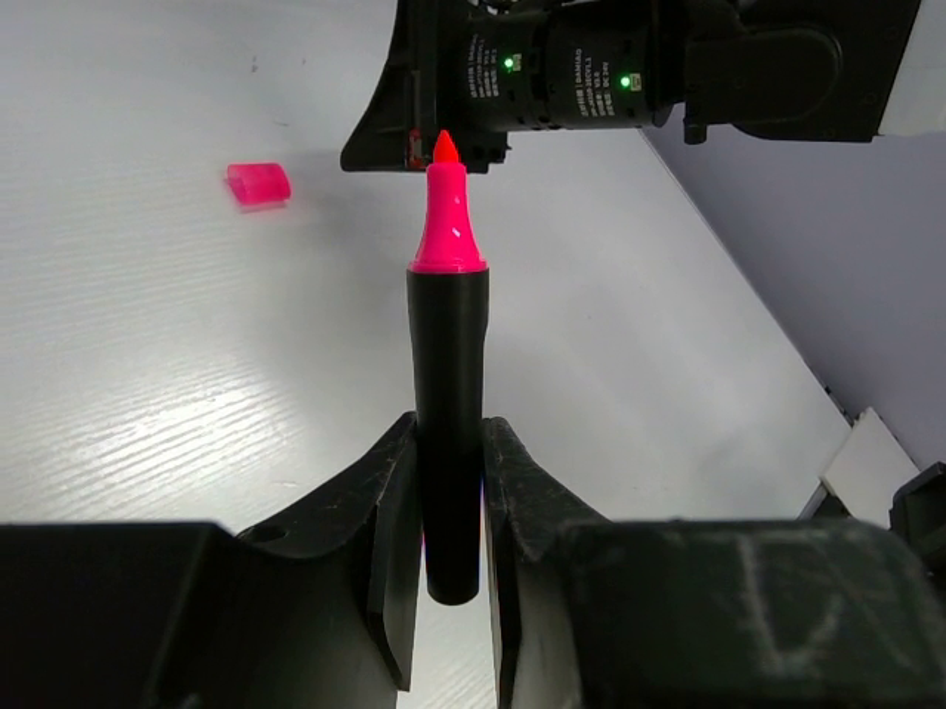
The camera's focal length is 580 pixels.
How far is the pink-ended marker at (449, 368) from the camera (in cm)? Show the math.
True size ≈ 1.4 cm
Endpoints: (414, 368), (482, 368)
Size in the image = 482 − 414 = 68 px
Depth = focal length × true size / size in the image = 580 × 1.4 / 68 = 11.9 cm
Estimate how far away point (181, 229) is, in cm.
32.1
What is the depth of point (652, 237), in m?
0.593
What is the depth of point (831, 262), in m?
0.645
